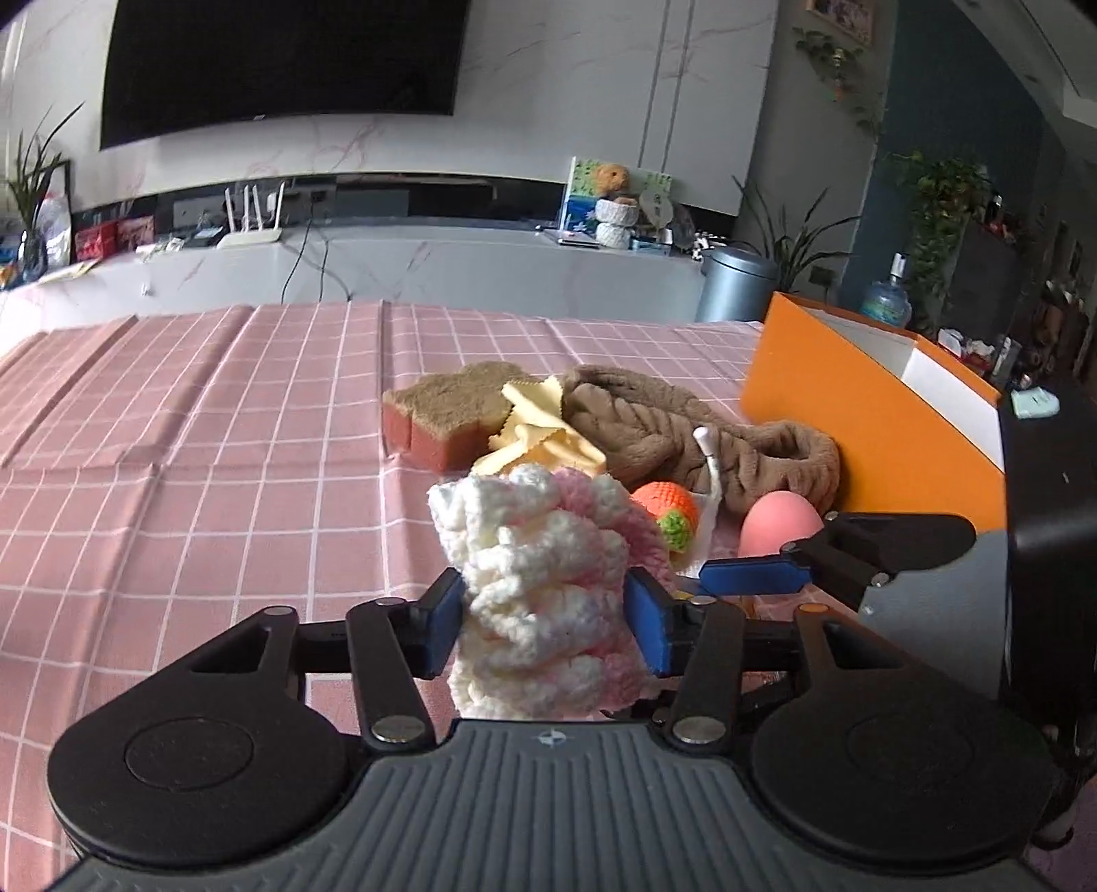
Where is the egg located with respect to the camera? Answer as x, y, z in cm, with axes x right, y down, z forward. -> (12.0, 3.6, 25.6)
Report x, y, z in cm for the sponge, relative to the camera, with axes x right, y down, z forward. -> (-6.1, -2.7, 30.8)
